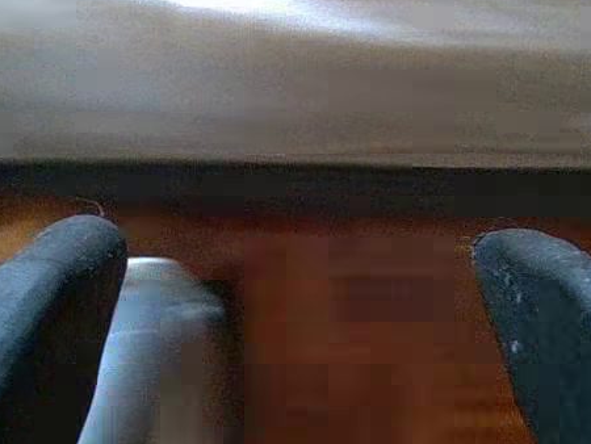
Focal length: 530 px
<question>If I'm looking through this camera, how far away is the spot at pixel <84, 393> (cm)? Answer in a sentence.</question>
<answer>From where the picture was taken, the spot at pixel <84, 393> is about 7.9 cm away.</answer>
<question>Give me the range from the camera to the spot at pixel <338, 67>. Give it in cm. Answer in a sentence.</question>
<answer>From the lens, the spot at pixel <338, 67> is about 24.9 cm away.</answer>
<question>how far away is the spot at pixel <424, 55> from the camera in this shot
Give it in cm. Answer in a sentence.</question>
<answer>The spot at pixel <424, 55> lies at roughly 24.3 cm from the camera.</answer>
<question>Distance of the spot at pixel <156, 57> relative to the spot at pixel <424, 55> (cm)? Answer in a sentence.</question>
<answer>The distance of the spot at pixel <424, 55> from the spot at pixel <156, 57> is about 12.4 cm.</answer>
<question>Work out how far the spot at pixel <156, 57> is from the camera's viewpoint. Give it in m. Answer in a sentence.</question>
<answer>The range from the camera to the spot at pixel <156, 57> is 0.238 m.</answer>
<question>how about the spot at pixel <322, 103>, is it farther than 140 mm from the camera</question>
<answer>yes</answer>
